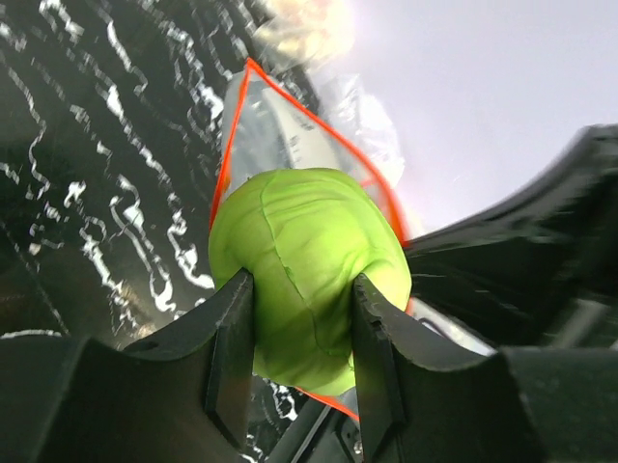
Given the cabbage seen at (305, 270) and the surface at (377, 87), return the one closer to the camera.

the cabbage seen at (305, 270)

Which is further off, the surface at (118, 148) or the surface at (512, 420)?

the surface at (118, 148)

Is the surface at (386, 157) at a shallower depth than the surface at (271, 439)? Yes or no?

no

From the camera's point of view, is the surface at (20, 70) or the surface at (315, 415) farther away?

the surface at (315, 415)

